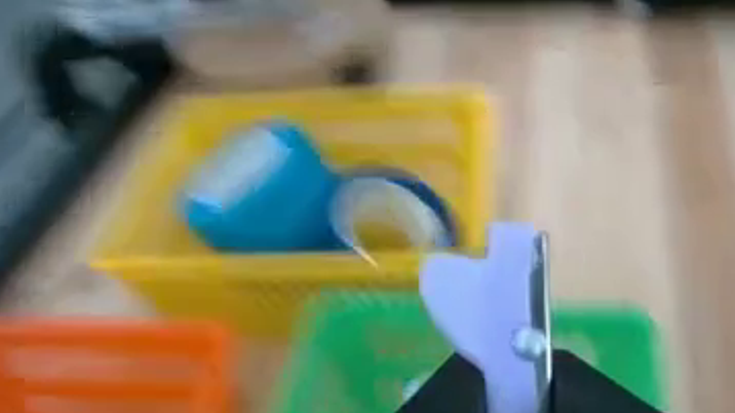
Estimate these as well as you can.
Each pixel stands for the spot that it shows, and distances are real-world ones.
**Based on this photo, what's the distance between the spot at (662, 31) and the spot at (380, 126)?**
approx. 9.5 inches

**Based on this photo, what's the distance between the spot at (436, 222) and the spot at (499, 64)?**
approx. 7.6 inches

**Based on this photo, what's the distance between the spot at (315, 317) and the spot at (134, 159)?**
approx. 9.5 inches

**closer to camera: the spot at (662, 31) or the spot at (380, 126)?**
the spot at (380, 126)

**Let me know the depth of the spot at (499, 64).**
approx. 17.5 inches

